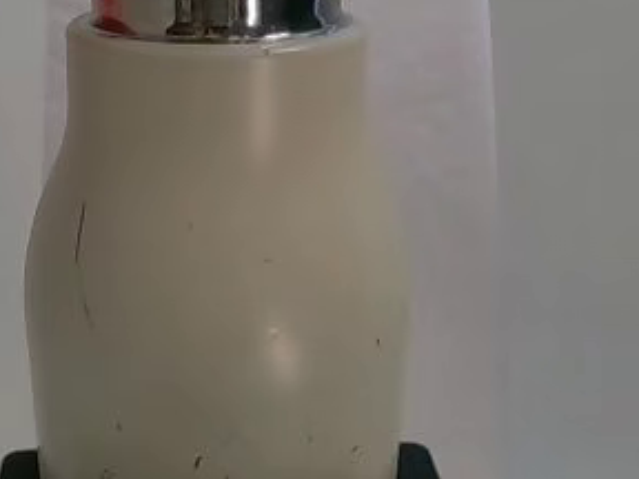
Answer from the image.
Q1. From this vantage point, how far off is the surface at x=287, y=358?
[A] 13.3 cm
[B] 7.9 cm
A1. [A]

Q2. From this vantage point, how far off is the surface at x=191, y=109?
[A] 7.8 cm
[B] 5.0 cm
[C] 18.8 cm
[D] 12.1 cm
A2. [D]

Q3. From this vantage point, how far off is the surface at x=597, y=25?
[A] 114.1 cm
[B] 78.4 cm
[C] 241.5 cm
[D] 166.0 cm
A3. [B]

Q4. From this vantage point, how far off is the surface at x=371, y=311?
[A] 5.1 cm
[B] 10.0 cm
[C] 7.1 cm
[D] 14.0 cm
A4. [D]

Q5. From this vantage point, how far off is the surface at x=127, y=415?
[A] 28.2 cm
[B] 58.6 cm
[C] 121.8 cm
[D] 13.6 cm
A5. [D]

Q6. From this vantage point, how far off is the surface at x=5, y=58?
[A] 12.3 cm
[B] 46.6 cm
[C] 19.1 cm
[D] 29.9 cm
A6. [B]

